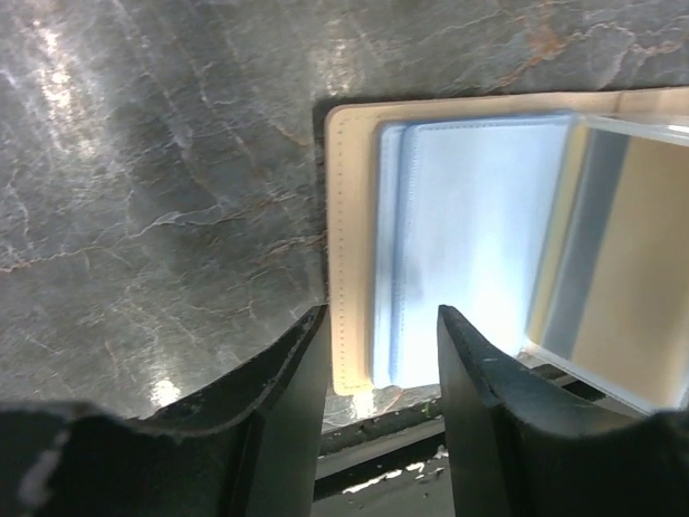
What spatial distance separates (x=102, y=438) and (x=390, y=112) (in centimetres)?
11.8

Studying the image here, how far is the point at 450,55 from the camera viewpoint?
13.6 cm

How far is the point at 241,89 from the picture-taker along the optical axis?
0.12 m

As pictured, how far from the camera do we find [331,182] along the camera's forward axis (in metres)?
0.14

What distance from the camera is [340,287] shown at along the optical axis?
0.16 meters

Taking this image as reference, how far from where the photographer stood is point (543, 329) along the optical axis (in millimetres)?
182

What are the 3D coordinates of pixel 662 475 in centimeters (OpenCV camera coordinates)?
(2.2, 1.5, 3.2)

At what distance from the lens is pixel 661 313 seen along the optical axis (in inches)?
5.69

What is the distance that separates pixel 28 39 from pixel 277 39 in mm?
53

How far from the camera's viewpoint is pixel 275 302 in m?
0.15

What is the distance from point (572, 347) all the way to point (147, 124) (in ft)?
0.52

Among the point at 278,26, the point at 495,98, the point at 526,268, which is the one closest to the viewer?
the point at 278,26

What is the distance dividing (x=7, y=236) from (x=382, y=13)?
0.357 feet

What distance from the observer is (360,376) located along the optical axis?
0.577 feet

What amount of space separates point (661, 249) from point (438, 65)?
88 mm

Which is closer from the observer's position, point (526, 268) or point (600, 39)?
point (600, 39)

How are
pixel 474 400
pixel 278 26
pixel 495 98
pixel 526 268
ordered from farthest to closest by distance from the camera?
pixel 526 268, pixel 495 98, pixel 278 26, pixel 474 400

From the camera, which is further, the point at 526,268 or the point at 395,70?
the point at 526,268

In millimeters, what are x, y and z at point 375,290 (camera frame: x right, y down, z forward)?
(11, 11, 159)

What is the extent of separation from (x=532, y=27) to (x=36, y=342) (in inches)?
6.56

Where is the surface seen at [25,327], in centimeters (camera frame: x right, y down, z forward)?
(-8.4, 1.8, 13.6)

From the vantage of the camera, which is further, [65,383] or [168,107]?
[65,383]

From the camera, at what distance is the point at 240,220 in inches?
5.50
